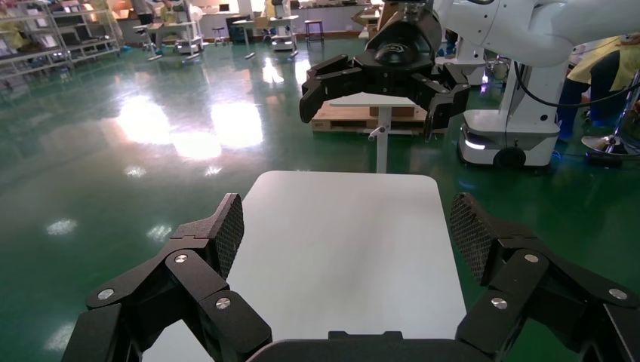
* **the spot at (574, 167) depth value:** 239.0 cm
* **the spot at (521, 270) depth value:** 9.6 cm
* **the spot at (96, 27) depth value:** 565.1 cm
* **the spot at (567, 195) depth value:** 208.8 cm
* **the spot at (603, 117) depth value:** 270.7 cm
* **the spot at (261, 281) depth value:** 67.5 cm
